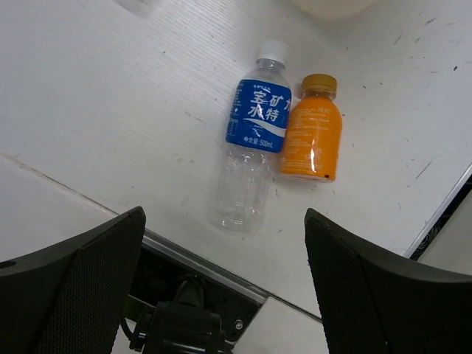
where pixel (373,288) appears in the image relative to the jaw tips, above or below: Below
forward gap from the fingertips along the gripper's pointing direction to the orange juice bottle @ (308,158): 12.7cm
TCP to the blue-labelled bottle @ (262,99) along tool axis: 16.9cm
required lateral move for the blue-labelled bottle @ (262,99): Right
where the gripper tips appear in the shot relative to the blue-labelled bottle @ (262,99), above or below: Below
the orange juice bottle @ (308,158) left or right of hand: Right
